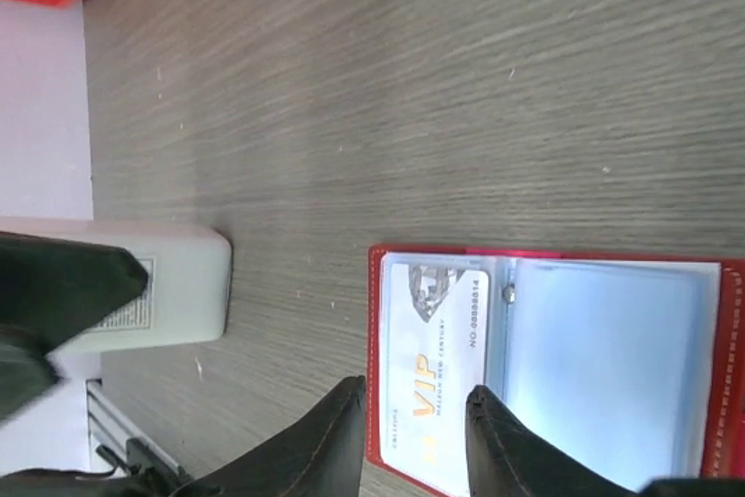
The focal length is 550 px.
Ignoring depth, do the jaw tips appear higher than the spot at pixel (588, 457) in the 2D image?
Yes.
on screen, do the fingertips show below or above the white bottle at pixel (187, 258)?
The fingertips appear below the white bottle at pixel (187, 258) in the picture.
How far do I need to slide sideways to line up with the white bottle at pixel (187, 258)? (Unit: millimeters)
Approximately 148 mm left.
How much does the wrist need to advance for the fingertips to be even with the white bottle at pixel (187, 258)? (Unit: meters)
Around 0.172 m forward.
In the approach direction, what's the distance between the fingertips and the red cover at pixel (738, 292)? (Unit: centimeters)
1.6 cm more.
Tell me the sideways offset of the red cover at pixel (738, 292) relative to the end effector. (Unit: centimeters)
Roughly 8.5 cm right for the red cover at pixel (738, 292).
